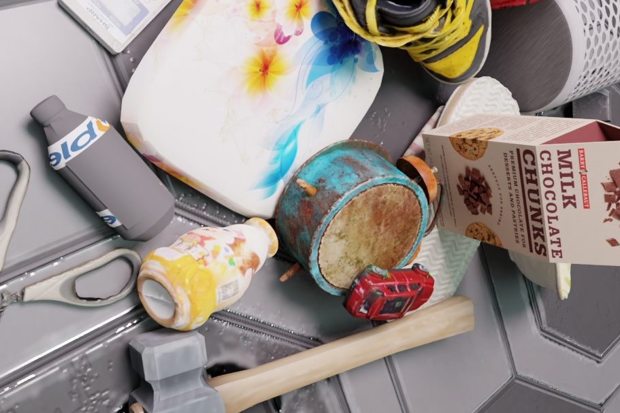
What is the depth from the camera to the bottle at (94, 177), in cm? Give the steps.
Edges: (39, 102), (162, 231)
Actual size across the line of sight ~ 12.0 cm
Apparent size = sqrt((162 - 39)**2 + (231 - 102)**2) = 178 px
Focal length ~ 620 px
Distance = focal length * actual size / apparent size = 620 * 12.0 / 178 = 41.8 cm
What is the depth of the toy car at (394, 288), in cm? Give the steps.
Edges: (346, 294), (433, 291)
Actual size across the line of sight ~ 7.3 cm
Apparent size = sqrt((433 - 346)**2 + (294 - 291)**2) = 87 px
Distance = focal length * actual size / apparent size = 620 * 7.3 / 87 = 52.0 cm
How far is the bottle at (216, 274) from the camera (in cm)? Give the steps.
Edges: (145, 309), (270, 224)
Actual size across the line of sight ~ 11.3 cm
Apparent size = sqrt((270 - 145)**2 + (309 - 224)**2) = 151 px
Distance = focal length * actual size / apparent size = 620 * 11.3 / 151 = 46.4 cm
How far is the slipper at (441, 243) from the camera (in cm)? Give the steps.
Edges: (494, 78), (423, 307)
Actual size across the line of sight ~ 24.0 cm
Apparent size = sqrt((494 - 423)**2 + (307 - 78)**2) = 240 px
Distance = focal length * actual size / apparent size = 620 * 24.0 / 240 = 62.0 cm
